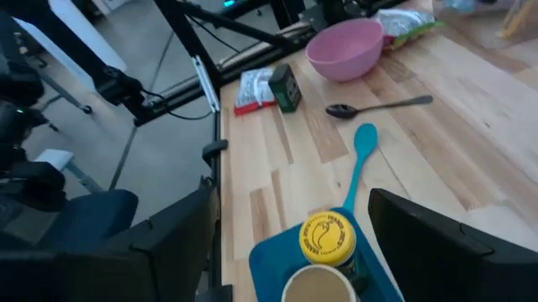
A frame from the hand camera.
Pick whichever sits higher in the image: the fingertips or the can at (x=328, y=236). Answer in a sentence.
In the image, the fingertips appear higher than the can at (x=328, y=236).
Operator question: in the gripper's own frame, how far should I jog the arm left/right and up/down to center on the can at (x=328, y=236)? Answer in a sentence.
Move 0.041 meters right and 0.096 meters down.
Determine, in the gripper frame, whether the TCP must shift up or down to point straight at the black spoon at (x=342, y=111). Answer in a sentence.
Move down.
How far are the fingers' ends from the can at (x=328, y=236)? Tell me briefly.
Looks like 0.145 meters.
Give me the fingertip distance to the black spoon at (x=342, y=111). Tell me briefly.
approx 0.397 meters
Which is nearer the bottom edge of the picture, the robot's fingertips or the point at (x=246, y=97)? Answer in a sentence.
The robot's fingertips are nearer the bottom of the picture than the point at (x=246, y=97).
